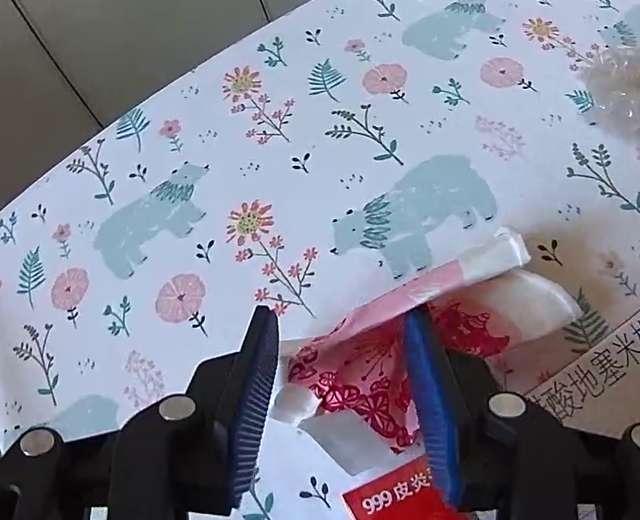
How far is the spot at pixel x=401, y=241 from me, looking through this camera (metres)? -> About 0.176 metres.
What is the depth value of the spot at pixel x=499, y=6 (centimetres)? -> It's about 22.6 centimetres away.
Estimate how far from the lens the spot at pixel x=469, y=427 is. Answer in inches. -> Roughly 3.1 inches from the viewpoint.
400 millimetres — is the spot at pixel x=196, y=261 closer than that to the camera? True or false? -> True.
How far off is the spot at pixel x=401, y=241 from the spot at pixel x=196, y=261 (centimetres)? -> 8.3 centimetres or so.
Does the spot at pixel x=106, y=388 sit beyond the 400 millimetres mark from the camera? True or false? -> False.
